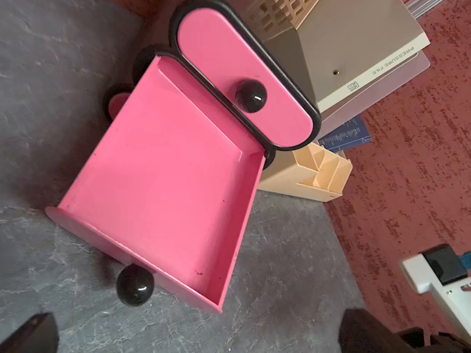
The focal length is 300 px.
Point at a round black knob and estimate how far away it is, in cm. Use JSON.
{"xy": [136, 283], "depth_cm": 23.8}
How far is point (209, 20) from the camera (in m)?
0.261
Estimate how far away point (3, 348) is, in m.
0.076
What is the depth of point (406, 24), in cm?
40.2
